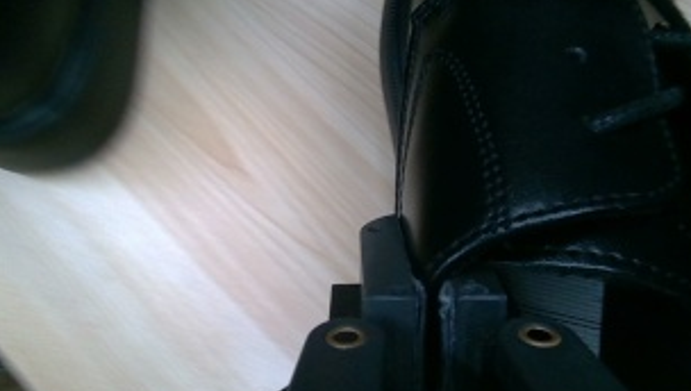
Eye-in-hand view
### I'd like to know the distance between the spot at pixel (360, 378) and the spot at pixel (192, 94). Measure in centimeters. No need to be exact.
18 centimeters

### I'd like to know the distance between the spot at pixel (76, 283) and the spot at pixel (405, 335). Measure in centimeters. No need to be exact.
18 centimeters

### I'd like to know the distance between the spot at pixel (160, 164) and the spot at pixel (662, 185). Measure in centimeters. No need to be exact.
19 centimeters

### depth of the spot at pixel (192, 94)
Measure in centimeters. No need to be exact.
22 centimeters

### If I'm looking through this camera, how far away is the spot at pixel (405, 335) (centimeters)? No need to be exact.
8 centimeters

